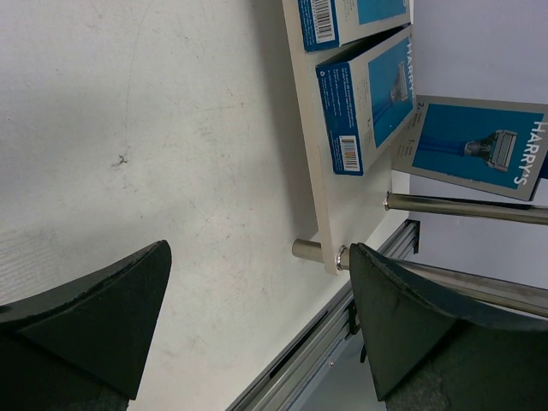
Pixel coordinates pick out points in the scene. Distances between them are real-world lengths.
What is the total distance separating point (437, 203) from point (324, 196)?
0.201 meters

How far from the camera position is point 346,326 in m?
0.613

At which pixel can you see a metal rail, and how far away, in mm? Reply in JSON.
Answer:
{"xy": [342, 330], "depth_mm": 604}

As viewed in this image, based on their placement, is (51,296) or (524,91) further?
(524,91)

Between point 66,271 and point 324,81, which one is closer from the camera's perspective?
point 66,271

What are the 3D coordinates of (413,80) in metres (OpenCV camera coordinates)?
(0.190, -0.172, 0.447)

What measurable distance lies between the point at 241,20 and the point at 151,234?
0.705 ft

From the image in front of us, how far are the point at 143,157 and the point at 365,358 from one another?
635 millimetres

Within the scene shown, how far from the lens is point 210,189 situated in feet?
1.020

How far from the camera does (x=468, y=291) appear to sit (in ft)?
1.009

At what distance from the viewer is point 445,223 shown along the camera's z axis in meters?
0.861

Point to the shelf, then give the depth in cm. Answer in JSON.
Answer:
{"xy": [259, 253], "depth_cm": 38.0}

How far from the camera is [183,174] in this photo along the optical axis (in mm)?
286

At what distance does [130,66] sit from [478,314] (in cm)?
25.3

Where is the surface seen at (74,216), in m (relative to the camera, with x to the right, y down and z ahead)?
(-0.130, 0.004, 0.220)

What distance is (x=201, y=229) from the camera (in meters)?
0.309

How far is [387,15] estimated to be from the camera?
342mm

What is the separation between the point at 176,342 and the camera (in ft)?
0.988
